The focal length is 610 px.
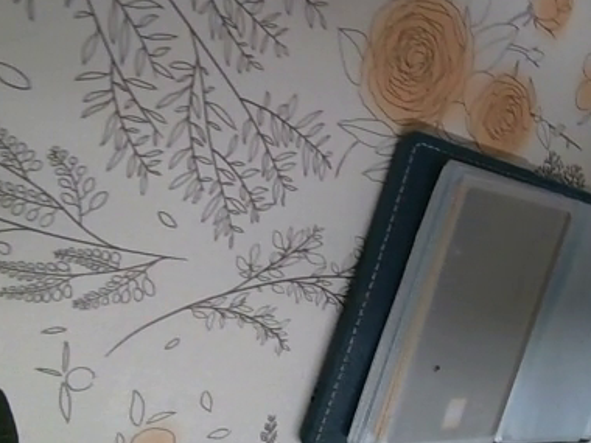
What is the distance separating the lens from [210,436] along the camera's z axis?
173 mm

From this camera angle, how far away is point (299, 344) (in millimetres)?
179

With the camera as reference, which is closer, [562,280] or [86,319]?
[86,319]

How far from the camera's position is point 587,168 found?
225 mm

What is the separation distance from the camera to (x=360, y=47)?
161 millimetres

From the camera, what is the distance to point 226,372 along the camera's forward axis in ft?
0.556

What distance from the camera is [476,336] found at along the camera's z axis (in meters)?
0.201

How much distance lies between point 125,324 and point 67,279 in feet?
0.062

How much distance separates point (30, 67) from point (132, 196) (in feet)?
0.118

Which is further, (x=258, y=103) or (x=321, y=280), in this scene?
(x=321, y=280)

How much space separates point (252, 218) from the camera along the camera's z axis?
15.9cm

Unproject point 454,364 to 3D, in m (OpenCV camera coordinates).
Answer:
(0.052, 0.046, 0.199)

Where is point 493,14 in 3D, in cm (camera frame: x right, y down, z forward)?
(6.0, -6.3, 18.0)

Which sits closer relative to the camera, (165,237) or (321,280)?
(165,237)

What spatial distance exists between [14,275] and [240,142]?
0.060m

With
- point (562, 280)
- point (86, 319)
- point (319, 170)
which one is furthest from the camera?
point (562, 280)

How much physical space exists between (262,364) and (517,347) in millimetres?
97

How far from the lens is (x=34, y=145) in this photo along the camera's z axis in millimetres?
128

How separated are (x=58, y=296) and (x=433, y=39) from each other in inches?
4.77

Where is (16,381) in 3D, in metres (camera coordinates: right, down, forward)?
(-0.064, 0.037, 0.141)

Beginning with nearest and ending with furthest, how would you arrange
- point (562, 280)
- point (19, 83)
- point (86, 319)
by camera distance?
1. point (19, 83)
2. point (86, 319)
3. point (562, 280)

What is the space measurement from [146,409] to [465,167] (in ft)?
0.369

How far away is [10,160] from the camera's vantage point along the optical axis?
0.413 ft
